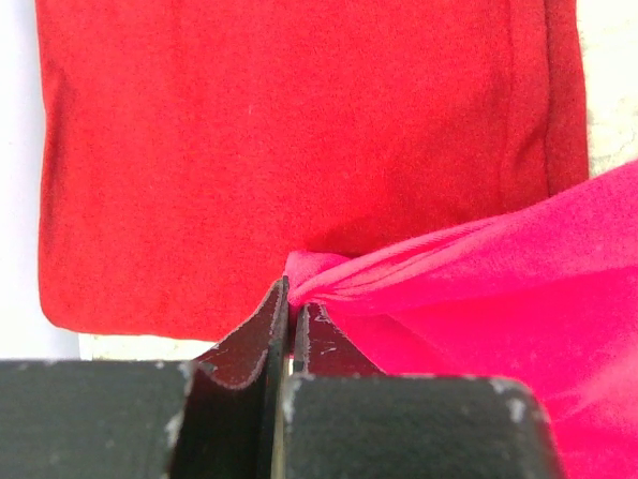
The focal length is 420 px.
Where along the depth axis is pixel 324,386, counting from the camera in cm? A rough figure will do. About 3 centimetres.
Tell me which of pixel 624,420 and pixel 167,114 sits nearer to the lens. Pixel 624,420.
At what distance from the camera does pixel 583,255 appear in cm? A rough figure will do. About 14 centimetres.
